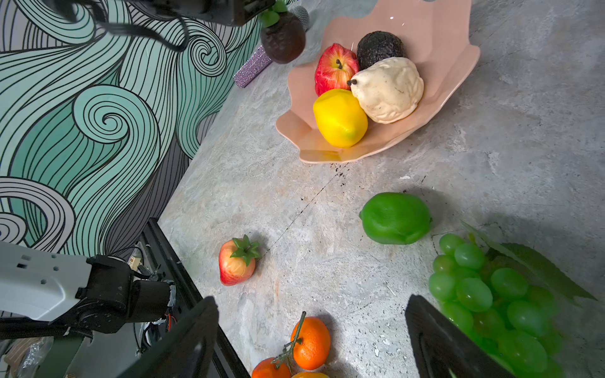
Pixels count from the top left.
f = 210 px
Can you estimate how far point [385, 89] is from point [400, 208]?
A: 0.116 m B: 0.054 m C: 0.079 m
A
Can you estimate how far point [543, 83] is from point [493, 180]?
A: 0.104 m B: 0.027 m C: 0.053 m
A
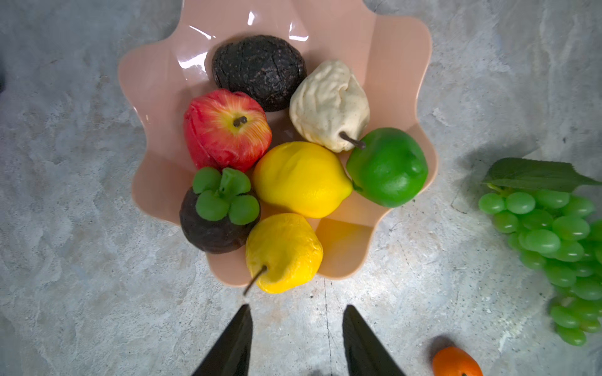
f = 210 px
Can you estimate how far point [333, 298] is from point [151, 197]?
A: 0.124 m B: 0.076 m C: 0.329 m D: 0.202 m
D
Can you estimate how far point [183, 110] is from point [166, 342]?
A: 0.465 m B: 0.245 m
B
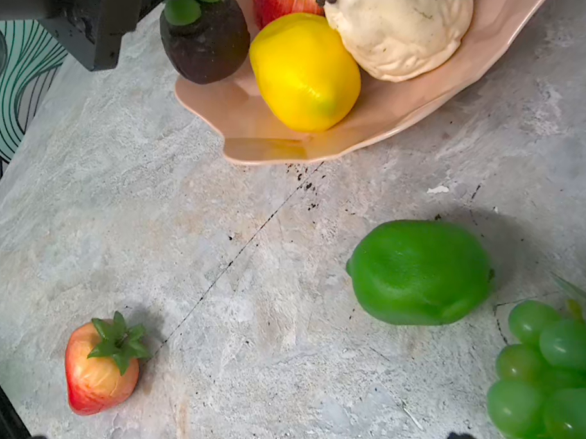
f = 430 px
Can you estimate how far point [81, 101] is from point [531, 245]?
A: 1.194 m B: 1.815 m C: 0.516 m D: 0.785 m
C
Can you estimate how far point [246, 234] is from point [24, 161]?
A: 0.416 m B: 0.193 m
A
